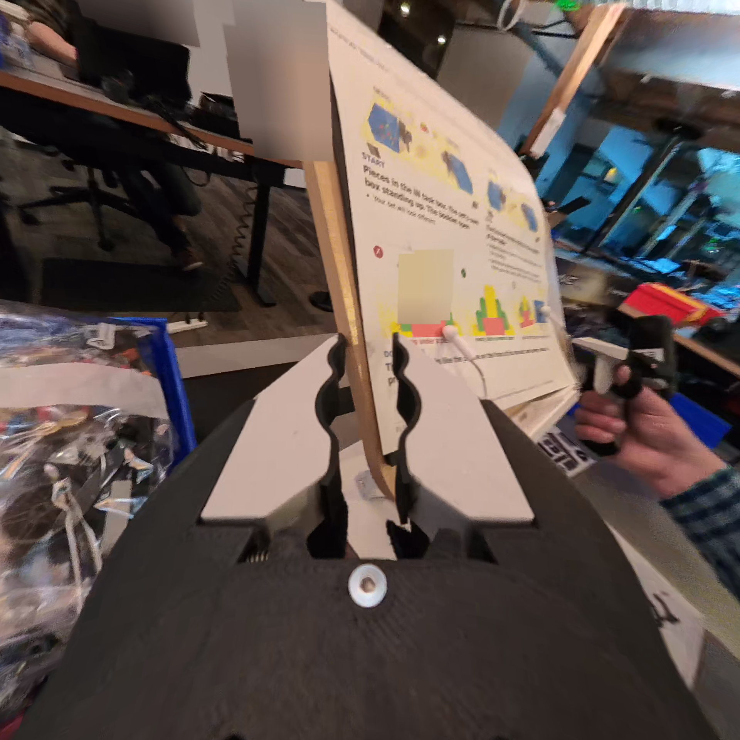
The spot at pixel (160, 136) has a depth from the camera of 1.13 metres.
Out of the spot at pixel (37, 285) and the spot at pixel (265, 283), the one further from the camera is the spot at pixel (265, 283).
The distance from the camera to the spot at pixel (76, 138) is 0.99 metres.
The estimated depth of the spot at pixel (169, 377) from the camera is 0.28 metres.
